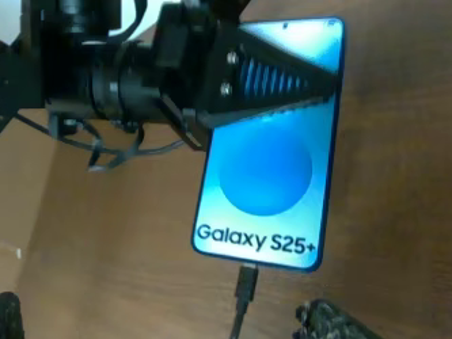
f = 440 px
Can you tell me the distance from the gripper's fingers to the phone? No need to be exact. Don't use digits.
seventeen centimetres
